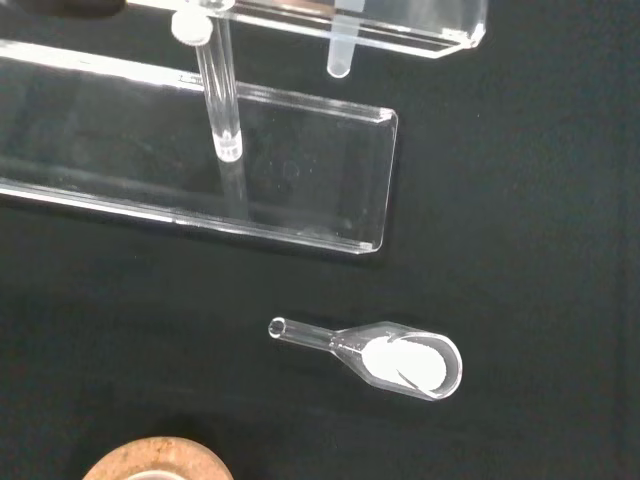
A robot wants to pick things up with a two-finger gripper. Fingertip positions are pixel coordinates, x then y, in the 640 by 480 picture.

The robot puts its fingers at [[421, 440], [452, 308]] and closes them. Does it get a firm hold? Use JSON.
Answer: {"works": true}

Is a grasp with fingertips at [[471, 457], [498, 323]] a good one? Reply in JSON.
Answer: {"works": false, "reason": "misses"}

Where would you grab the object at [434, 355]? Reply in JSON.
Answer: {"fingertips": [[417, 411], [437, 327]]}

